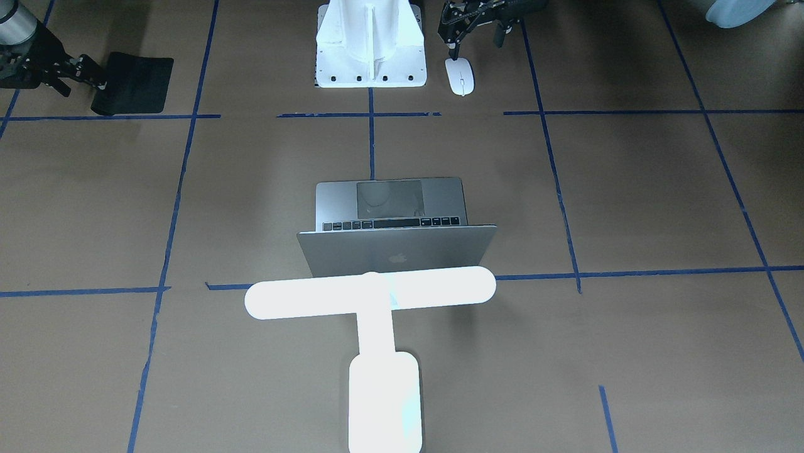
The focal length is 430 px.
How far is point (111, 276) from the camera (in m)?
0.818
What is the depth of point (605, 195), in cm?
93.6
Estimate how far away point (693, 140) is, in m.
1.012
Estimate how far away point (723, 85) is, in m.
1.076
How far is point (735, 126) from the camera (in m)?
1.031
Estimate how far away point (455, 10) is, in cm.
66.7
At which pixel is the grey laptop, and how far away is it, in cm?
(370, 224), 87.3 cm
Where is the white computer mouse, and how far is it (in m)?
(460, 72), 1.027 m
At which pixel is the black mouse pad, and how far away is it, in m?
(129, 83), 1.002 m
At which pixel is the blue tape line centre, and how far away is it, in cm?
(372, 141), 96.5 cm
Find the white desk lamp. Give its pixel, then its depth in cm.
(385, 404), 42.7 cm
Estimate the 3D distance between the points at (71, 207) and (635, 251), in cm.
114.7
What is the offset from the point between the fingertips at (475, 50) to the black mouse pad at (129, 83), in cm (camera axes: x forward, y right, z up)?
22.5, -76.1, 1.5
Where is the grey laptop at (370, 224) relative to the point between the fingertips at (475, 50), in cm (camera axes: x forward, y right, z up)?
9.7, -19.4, -31.1
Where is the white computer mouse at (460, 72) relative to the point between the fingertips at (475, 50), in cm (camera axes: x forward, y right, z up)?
25.1, 0.6, 5.2
